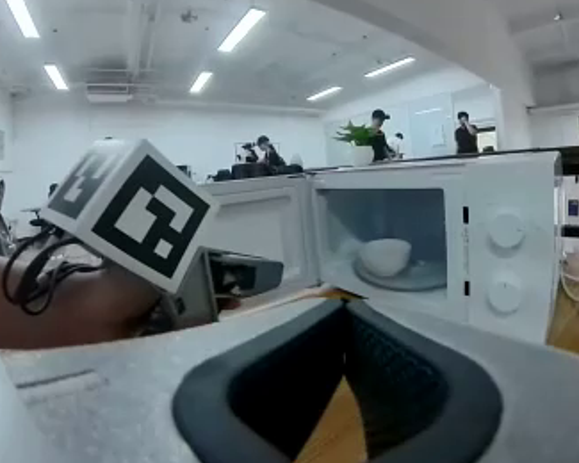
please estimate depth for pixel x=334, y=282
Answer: Roughly 22.5 inches.
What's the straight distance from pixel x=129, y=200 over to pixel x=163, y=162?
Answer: I'd say 1.2 inches.
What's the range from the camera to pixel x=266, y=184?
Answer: Somewhere near 20.1 inches.
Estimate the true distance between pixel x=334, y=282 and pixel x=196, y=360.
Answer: I'd say 20.3 inches.
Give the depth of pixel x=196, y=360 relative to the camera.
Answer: Pixel x=196, y=360 sits about 2.9 inches away.
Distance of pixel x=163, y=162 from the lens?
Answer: It's 6.1 inches away.
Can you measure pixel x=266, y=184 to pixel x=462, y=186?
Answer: approx 13.5 inches
